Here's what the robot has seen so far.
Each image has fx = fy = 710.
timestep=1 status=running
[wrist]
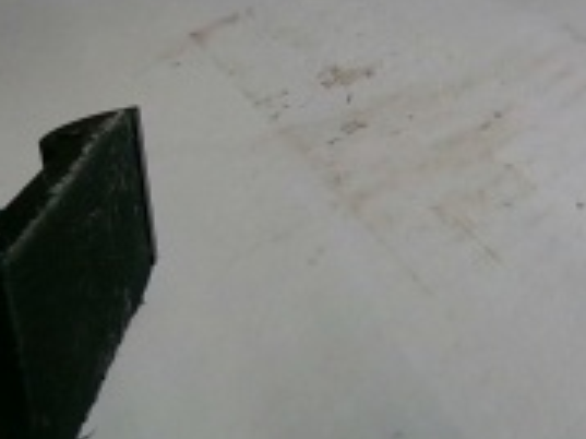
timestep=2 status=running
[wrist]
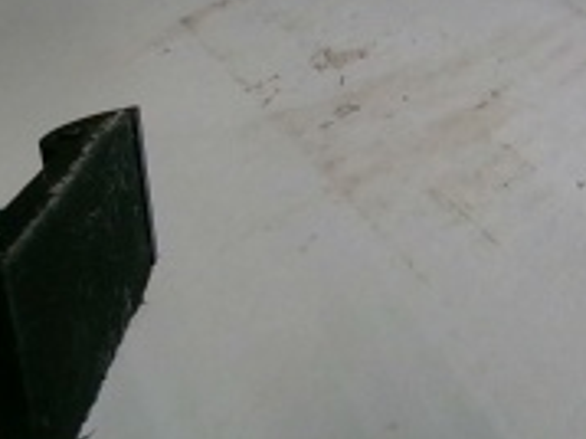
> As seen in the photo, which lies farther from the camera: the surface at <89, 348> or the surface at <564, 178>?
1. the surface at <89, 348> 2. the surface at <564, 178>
2
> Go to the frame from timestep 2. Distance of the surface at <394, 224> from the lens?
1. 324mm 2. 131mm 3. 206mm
3
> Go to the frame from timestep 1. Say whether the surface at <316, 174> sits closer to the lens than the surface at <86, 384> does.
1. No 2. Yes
1
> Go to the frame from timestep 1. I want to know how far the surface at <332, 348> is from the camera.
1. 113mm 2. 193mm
2
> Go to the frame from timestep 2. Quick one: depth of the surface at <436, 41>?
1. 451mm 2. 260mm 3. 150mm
2
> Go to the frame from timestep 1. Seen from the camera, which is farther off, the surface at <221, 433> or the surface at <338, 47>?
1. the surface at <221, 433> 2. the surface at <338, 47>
2
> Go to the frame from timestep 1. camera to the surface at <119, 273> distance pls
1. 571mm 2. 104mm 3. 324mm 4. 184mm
2
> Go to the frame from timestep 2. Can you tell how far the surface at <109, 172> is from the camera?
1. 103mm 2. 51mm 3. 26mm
1
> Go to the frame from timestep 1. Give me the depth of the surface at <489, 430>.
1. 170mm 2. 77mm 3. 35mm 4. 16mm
1
